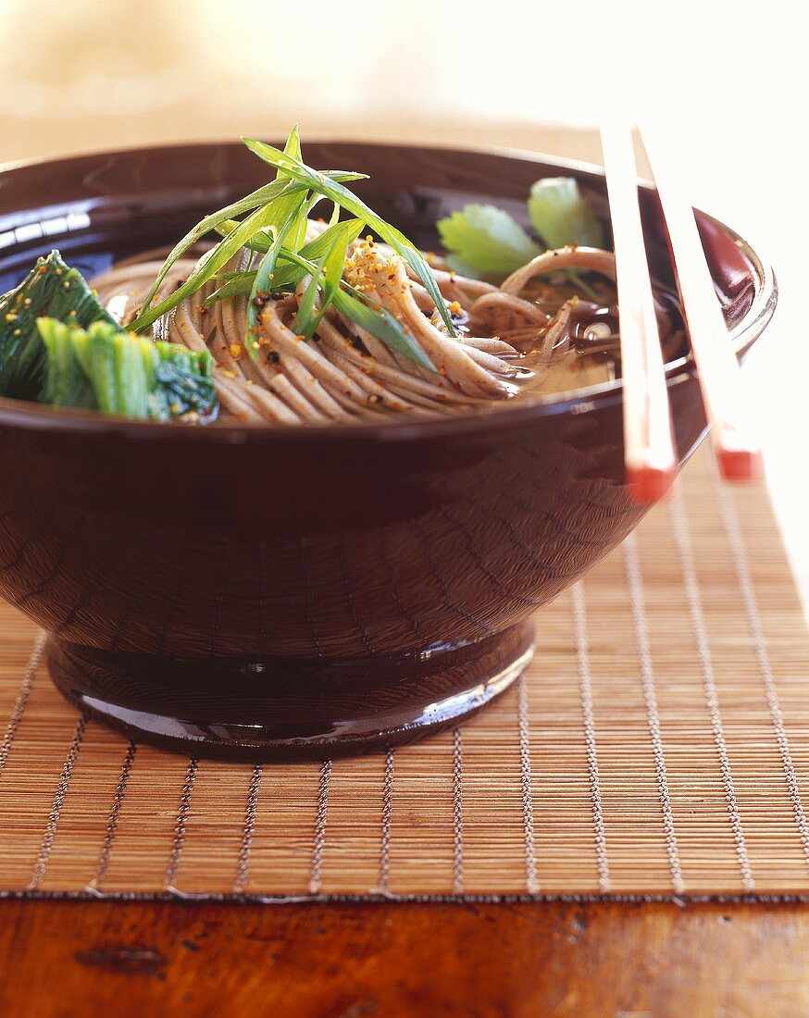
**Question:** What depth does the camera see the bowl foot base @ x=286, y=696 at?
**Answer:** 409 mm

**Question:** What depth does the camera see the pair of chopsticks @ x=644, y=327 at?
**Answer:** 371 mm

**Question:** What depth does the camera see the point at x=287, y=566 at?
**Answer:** 366 mm

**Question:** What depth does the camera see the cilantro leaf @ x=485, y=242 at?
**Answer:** 502 mm

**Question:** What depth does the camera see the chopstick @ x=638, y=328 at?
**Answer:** 370 mm

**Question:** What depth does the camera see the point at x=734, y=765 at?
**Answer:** 421 mm

